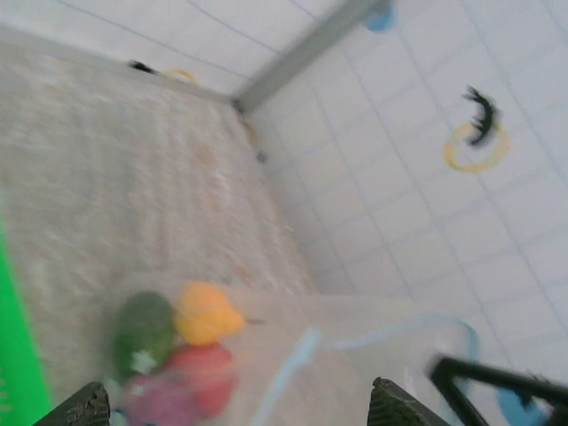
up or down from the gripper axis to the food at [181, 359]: down
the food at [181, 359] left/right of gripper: left
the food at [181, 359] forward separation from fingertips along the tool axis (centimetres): 21.4
